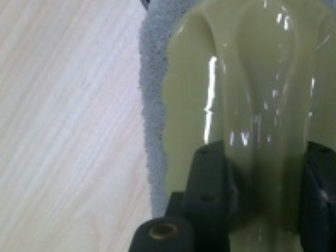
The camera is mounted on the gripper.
The sponge located at <262, 72> is it farther from camera than the point at <161, 251>? Return a boolean. -> true
What's the distance from my viewpoint to the point at <86, 130>? -> 26.5 centimetres
Any idea how far the point at <86, 130> is from the sponge located at <262, 72>? -> 19.2 centimetres
which one closer to camera, the point at <137, 111> or the point at <321, 165>? -> the point at <321, 165>
Judge whether the point at <236, 126> lies more than 20 centimetres away from the camera. Return a boolean. -> false
is the point at <195, 205> further away than 12 centimetres from cam
Return a boolean. -> false
If you measured straight from the point at <316, 116> to the point at <161, 251> with a ruler, what would you get? -> 6.3 centimetres
